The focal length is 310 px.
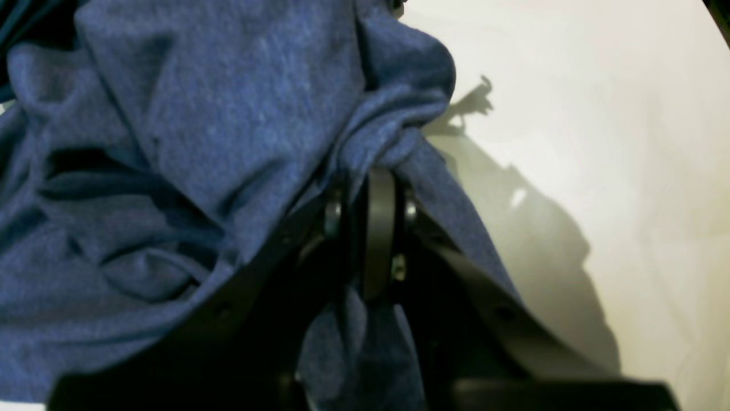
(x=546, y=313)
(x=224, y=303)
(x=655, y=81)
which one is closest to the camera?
(x=224, y=303)

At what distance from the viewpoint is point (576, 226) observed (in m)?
0.234

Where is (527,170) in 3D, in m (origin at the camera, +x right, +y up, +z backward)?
(0.121, 0.030, -0.240)

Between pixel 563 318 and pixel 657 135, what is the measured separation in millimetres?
201

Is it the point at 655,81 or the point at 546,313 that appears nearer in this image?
the point at 546,313

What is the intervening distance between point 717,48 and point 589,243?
1.065ft

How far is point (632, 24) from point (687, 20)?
0.093 meters

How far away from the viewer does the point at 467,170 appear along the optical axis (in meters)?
0.231

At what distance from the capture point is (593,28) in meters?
0.305

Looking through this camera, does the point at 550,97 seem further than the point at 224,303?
Yes

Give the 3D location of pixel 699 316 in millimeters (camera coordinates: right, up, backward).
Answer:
(250, -82, -231)

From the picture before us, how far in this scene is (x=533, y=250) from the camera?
0.222 metres

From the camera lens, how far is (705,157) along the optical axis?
0.916 feet

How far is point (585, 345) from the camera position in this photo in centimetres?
20.9

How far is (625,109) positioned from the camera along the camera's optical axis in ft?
0.912

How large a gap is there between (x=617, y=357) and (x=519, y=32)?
276mm

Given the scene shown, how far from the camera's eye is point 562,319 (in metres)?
0.211

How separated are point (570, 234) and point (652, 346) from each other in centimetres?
9.5

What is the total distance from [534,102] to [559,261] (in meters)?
0.134

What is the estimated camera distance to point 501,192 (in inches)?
9.09

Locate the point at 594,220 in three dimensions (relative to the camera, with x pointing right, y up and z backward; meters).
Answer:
(0.172, -0.009, -0.238)

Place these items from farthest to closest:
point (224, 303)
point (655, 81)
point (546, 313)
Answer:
1. point (655, 81)
2. point (546, 313)
3. point (224, 303)

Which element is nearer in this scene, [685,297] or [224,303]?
[224,303]
